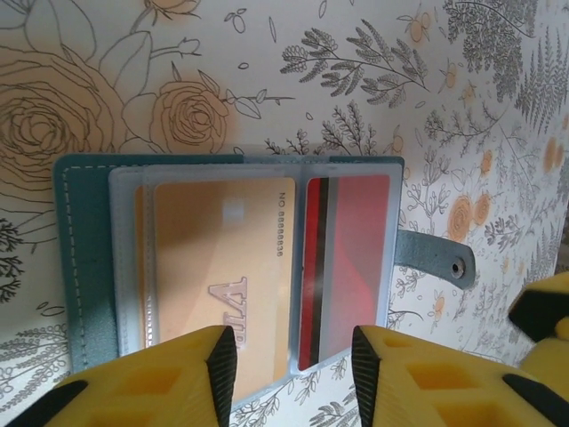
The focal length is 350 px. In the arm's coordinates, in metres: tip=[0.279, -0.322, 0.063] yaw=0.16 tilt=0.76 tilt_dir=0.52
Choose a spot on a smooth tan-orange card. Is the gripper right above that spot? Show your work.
Smooth tan-orange card: at (224, 231)
Spot straight below the gripper: (223, 297)
Error right in the picture ≈ 0.002 m
Error up in the picture ≈ 0.024 m
Picture right, in the arm's axes = (cos(yaw), sin(yaw)) = (cos(0.16), sin(0.16)) = (0.987, 0.159)
Picture up, in the arm's axes = (-sin(yaw), cos(yaw)) = (-0.159, 0.987)
Move = error right · picture right + error up · picture up = 0.002 · (0.987, 0.159) + 0.024 · (-0.159, 0.987) = (-0.002, 0.024) m
Goal = tip + move = (0.279, -0.322) + (-0.002, 0.024) = (0.277, -0.298) m
Length of the move = √((-0.002)² + 0.024²) = 0.024 m
Lined up (within 0.02 m)? 0.024 ≥ 0.02, so no
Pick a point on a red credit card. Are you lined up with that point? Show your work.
Red credit card: at (347, 206)
Spot straight below the gripper: (223, 297)
Error right in the picture ≈ 0.063 m
Error up in the picture ≈ 0.024 m
Picture right, in the arm's axes = (cos(yaw), sin(yaw)) = (cos(0.16), sin(0.16)) = (0.987, 0.159)
Picture up, in the arm's axes = (-sin(yaw), cos(yaw)) = (-0.159, 0.987)
Move = error right · picture right + error up · picture up = 0.063 · (0.987, 0.159) + 0.024 · (-0.159, 0.987) = (0.058, 0.034) m
Goal = tip + move = (0.279, -0.322) + (0.058, 0.034) = (0.337, -0.288) m
Length of the move = √(0.058² + 0.034²) = 0.067 m
Lined up (within 0.02 m)? 0.067 ≥ 0.02, so no
